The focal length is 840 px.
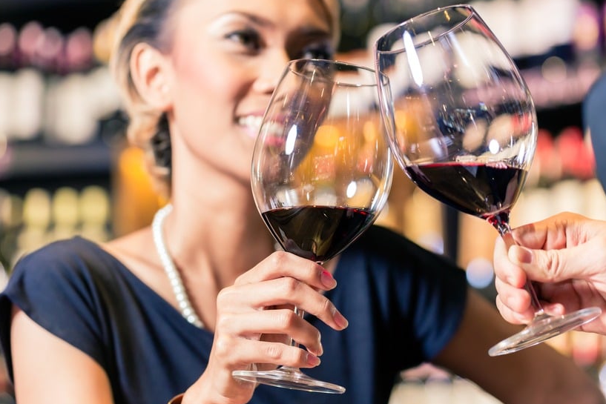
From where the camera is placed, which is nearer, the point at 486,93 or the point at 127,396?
the point at 486,93

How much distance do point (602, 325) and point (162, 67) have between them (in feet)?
2.61

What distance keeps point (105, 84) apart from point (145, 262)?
6.61 feet

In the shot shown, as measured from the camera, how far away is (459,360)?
129 cm

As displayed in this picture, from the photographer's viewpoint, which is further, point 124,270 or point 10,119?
point 10,119

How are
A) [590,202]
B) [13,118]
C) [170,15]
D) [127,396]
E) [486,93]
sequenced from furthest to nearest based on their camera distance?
[13,118], [590,202], [170,15], [127,396], [486,93]

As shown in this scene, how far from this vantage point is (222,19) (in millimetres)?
1221

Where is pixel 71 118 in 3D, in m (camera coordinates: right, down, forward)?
(-0.86, -0.31, 3.14)

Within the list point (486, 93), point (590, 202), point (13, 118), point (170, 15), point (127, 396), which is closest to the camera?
point (486, 93)

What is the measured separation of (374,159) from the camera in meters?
0.76

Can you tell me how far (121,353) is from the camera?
1.13m

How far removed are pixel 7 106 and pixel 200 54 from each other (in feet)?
7.32

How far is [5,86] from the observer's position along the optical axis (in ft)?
10.8

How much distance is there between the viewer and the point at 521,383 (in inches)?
48.9

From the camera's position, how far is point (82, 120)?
313 cm

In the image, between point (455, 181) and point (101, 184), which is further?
point (101, 184)

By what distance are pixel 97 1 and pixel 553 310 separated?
2.76 metres

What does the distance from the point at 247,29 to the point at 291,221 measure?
523 mm

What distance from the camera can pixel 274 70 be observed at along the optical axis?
119 cm

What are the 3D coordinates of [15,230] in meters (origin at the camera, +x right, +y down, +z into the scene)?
(-1.13, 0.11, 3.30)

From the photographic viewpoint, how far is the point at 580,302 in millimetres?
863

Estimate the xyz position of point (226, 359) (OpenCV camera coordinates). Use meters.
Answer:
(-0.07, 0.14, 0.76)

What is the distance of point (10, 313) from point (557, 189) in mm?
1823
